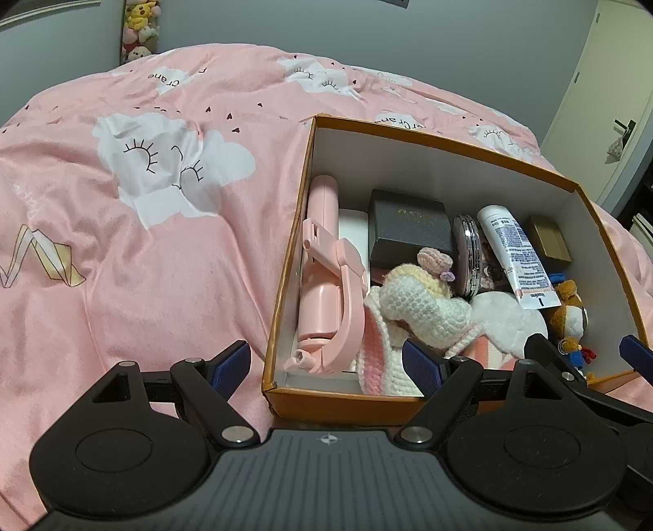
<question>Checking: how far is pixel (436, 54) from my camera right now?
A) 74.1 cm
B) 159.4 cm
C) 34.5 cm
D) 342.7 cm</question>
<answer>B)</answer>
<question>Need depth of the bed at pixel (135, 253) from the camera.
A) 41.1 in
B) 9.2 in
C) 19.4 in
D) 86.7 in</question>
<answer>B)</answer>
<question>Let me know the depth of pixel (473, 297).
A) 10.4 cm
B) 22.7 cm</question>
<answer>B)</answer>
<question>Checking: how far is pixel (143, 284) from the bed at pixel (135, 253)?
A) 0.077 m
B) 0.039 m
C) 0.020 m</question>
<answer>B)</answer>
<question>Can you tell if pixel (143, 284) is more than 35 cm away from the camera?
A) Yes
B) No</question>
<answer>B)</answer>
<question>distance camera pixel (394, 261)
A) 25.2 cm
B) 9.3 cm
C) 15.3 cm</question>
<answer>A)</answer>
